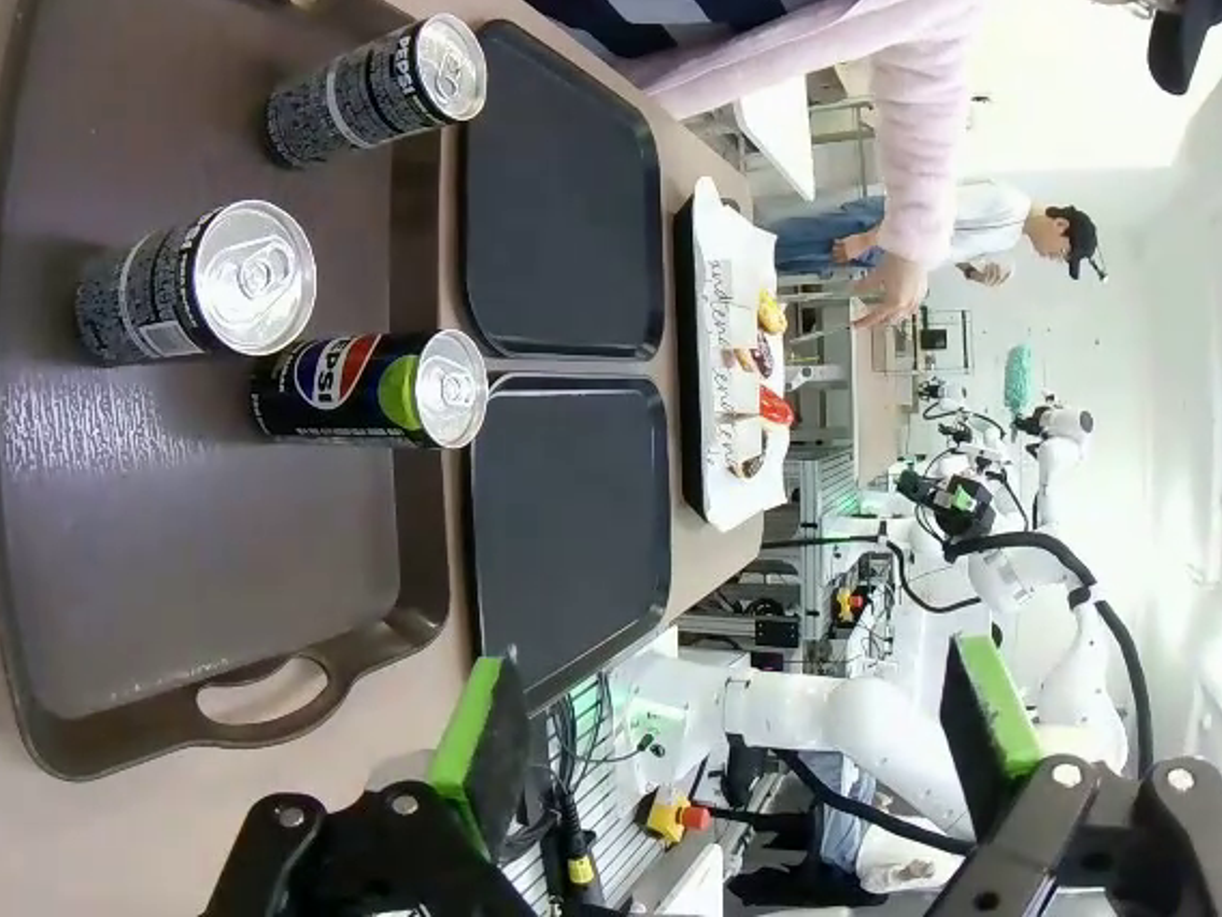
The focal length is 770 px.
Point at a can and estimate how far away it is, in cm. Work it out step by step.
Position in the image: (373, 386)
Edges: (368, 336), (368, 438)
Size in pixels = 438 - 336 = 102 px
Real size ~ 4.4 cm
Depth = focal length * real size / size in pixels = 770 * 4.4 / 102 = 33.2 cm
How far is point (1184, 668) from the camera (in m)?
3.492
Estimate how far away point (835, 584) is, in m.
2.655
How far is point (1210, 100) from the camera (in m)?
3.152
